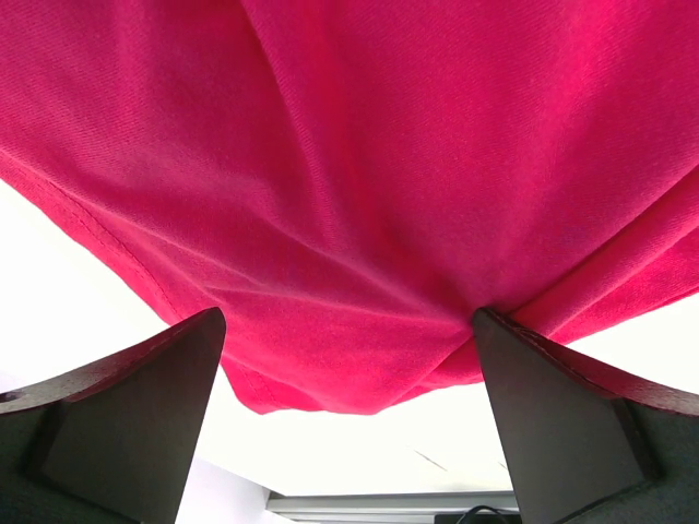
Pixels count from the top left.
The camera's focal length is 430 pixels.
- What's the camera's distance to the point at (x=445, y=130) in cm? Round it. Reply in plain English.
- About 9 centimetres.
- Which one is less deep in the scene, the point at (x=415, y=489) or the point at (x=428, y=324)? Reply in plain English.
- Should be the point at (x=428, y=324).
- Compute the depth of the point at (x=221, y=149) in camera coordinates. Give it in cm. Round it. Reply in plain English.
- 11 centimetres.
